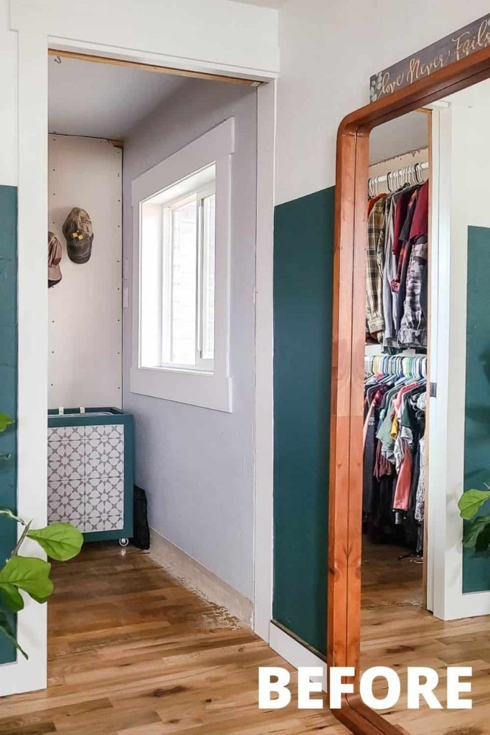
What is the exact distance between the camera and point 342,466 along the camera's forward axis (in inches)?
94.0

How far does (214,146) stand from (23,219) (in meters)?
1.20

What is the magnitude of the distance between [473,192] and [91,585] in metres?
2.64

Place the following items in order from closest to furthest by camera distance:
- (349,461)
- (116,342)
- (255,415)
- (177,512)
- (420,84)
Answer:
(420,84) → (349,461) → (255,415) → (177,512) → (116,342)

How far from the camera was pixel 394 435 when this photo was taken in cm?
219

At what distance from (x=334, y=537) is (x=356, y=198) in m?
1.03

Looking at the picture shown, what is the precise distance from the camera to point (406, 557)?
2.10 m

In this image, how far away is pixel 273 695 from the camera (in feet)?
8.20

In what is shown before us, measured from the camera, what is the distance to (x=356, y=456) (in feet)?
7.82

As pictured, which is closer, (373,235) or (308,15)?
(373,235)

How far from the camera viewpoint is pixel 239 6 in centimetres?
283

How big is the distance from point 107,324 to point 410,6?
120 inches

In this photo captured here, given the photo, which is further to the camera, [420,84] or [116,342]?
[116,342]

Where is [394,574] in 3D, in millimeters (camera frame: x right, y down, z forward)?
(415, 573, 2166)

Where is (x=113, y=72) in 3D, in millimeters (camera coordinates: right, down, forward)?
(-600, -1350, 3576)

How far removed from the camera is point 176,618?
10.6ft

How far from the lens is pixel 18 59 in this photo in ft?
8.13

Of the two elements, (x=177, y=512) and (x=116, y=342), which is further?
(x=116, y=342)

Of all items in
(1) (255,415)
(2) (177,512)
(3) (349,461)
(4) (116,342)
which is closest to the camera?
(3) (349,461)

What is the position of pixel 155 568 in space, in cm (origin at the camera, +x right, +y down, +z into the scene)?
(-46, 103, 401)

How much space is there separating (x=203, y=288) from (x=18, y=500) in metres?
1.82

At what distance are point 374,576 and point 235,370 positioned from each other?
1.23 meters

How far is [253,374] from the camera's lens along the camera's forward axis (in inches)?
122
